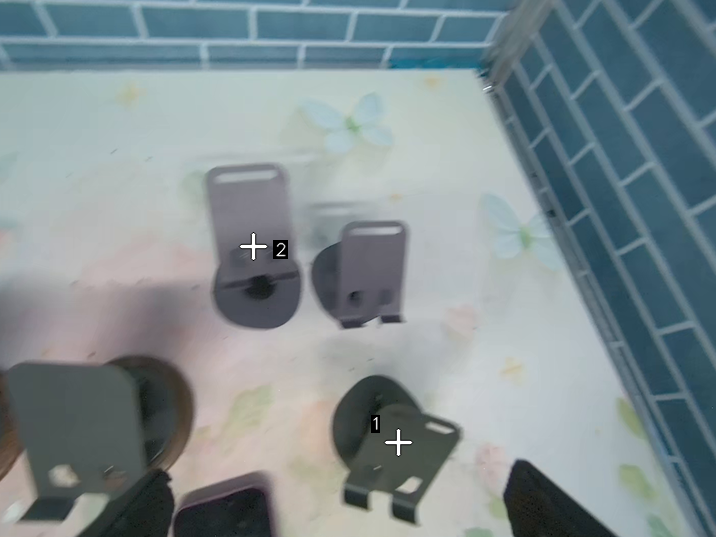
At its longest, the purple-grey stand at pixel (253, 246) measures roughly 0.138 m.
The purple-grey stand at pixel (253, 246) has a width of 0.059 m.
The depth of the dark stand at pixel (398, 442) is 0.234 m.
